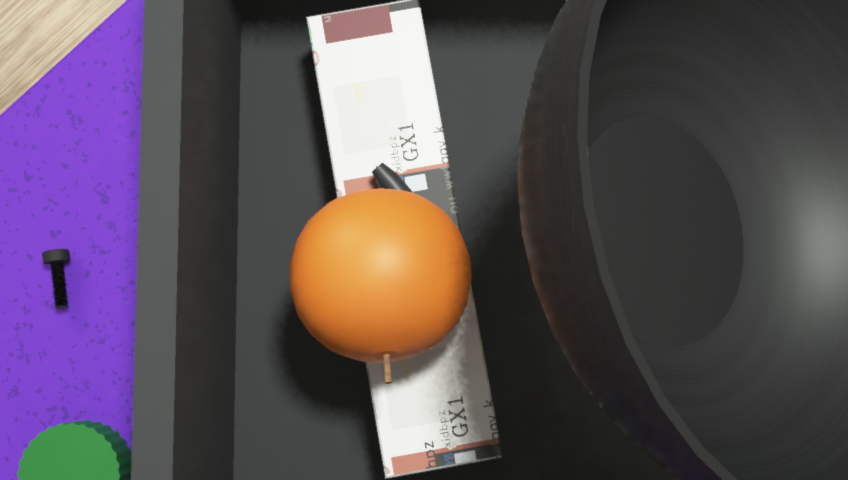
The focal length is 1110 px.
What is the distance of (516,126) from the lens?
0.49 metres

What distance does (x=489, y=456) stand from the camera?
0.43 metres

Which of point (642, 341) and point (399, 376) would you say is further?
point (399, 376)

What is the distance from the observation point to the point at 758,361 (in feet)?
1.26

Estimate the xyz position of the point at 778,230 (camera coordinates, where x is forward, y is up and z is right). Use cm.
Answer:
(40.3, 0.3, 12.9)

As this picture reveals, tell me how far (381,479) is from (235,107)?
171 mm

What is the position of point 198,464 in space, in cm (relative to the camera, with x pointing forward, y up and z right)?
(39.8, -8.1, -8.1)

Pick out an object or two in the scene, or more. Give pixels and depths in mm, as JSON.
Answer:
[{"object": "box", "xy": [407, 139], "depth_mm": 447}]

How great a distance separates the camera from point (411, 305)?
1.242 feet

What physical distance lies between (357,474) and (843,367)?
20.3cm

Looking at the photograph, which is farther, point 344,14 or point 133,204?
point 133,204

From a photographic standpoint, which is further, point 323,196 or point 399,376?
point 323,196

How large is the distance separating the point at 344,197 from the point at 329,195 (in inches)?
3.48

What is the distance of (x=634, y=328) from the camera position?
363 mm

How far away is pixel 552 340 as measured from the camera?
1.569 ft

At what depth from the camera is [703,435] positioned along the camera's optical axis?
0.35 metres

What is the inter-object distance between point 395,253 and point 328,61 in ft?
0.36

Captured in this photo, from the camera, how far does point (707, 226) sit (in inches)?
15.31
